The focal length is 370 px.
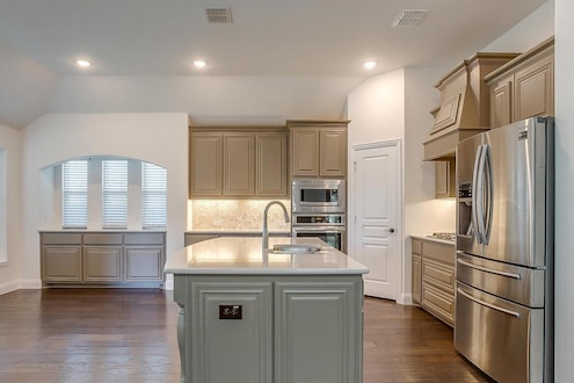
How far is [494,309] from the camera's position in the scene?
259 cm

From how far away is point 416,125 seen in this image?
16.2 ft

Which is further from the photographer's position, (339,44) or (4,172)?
(4,172)

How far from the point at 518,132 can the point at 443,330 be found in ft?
7.53

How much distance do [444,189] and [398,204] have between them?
0.58m

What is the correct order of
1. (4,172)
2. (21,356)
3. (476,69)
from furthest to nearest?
(4,172)
(476,69)
(21,356)

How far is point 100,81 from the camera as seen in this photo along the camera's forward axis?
536cm

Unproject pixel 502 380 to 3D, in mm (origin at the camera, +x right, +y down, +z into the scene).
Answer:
(1443, 1264, 2478)

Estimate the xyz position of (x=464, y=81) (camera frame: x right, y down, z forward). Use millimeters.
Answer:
(1763, -1083, 3852)

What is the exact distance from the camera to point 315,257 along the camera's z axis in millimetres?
2395

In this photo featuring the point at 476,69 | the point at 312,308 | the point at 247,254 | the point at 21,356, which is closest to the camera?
the point at 312,308

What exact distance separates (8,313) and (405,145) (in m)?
5.28

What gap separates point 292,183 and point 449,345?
121 inches

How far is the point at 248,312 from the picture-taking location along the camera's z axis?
1.95m

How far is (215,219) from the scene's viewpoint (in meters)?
6.19

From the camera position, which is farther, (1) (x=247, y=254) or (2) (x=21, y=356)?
(2) (x=21, y=356)

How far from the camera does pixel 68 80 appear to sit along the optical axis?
5.32 m

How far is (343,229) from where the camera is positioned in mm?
5544

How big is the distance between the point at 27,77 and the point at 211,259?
14.3ft

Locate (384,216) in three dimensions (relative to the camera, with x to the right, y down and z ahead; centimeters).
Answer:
(131, 34, 506)

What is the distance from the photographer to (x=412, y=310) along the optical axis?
179 inches

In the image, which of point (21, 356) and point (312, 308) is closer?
point (312, 308)

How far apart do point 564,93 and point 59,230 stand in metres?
6.29
